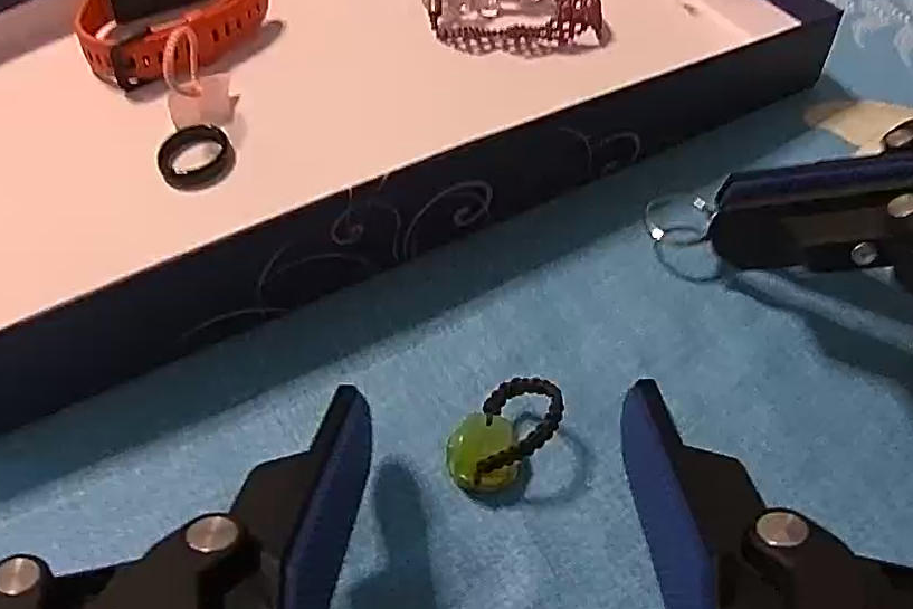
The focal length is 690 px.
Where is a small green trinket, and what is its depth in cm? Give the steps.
Pixel: (483, 435)
Endpoints: (447, 463), (514, 443)
Span in pixels = √((514 − 447)² + (463 − 443)²) = 70 px
True span ≈ 1.4 cm
Depth = focal length × true span ÷ span in pixels = 690 × 1.4 ÷ 70 = 13.8 cm
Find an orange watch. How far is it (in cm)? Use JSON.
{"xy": [123, 51], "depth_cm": 19.7}
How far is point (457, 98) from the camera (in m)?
0.21
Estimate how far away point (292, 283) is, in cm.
14.8
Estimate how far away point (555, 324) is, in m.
0.16
